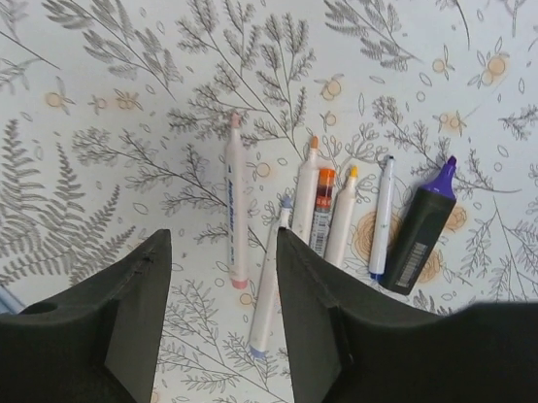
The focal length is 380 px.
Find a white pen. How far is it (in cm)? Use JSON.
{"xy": [386, 191], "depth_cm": 25.4}
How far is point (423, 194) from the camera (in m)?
0.253
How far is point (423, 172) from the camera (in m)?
0.262
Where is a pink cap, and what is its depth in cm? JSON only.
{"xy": [237, 284], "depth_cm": 25.8}
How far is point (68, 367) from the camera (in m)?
0.056
